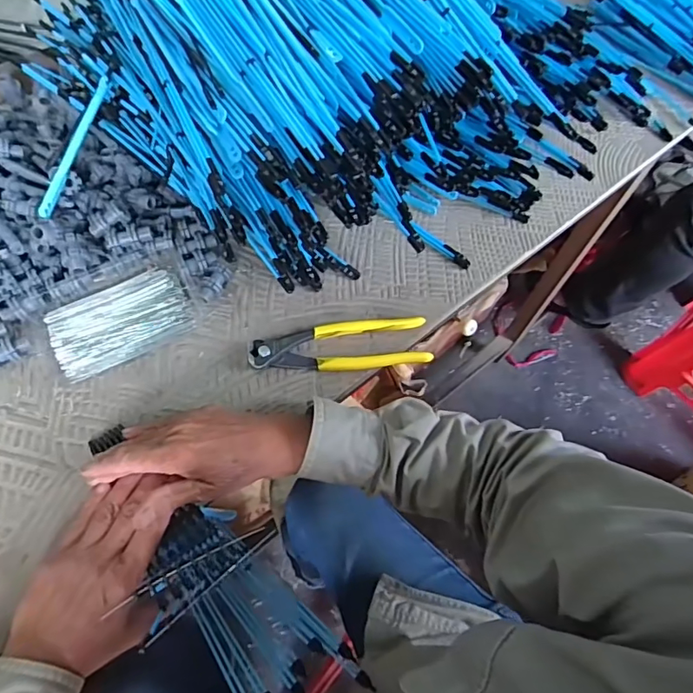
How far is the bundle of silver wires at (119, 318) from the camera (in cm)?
48.4
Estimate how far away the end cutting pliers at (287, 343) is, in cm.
48.1
